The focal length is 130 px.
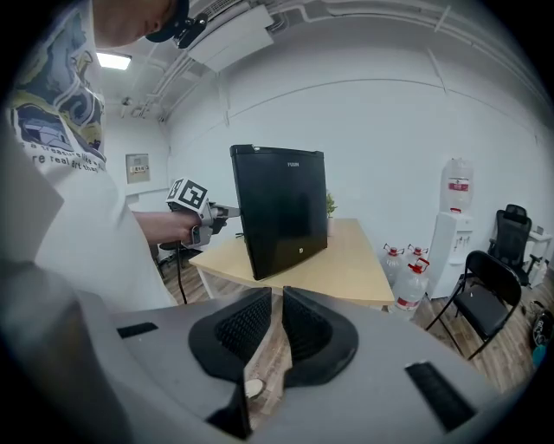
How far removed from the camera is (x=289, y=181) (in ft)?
1.579

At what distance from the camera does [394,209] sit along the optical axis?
37.80 inches

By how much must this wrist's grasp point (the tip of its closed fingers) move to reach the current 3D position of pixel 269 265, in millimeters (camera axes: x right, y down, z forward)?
(-25, 109, 381)

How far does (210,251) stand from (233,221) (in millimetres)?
982

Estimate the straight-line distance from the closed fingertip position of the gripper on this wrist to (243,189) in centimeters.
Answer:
33.8

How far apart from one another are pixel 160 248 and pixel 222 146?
218.4cm

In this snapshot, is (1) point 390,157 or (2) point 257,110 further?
(2) point 257,110

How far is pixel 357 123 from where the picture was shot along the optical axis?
91.0cm

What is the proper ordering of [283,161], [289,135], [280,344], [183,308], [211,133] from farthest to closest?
[211,133] > [289,135] > [280,344] > [283,161] > [183,308]

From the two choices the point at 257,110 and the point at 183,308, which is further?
the point at 257,110

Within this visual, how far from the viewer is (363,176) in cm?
101.6

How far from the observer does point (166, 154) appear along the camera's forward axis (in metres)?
1.998

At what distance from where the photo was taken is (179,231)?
27.0 centimetres

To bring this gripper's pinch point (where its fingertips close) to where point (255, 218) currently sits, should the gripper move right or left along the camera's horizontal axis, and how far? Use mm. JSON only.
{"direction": "left", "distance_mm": 66}

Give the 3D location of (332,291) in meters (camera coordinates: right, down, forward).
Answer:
(0.180, 0.224, 0.384)

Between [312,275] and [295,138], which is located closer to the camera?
[312,275]

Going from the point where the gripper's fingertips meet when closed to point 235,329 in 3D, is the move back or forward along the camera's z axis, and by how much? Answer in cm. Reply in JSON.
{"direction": "back", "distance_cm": 4.2}

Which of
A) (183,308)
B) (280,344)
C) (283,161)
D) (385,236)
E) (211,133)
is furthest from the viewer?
(211,133)

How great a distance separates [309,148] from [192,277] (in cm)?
228.6

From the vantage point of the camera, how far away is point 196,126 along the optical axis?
1600 mm

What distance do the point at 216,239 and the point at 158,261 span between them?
1.436m

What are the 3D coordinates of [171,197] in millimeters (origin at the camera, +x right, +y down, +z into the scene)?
(-241, -59, 247)

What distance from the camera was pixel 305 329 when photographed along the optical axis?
0.237 ft

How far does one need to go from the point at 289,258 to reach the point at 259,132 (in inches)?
56.02

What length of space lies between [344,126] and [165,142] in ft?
10.238

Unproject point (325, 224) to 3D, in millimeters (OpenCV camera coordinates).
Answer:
(241, 4, 636)

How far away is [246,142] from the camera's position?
138.5 centimetres
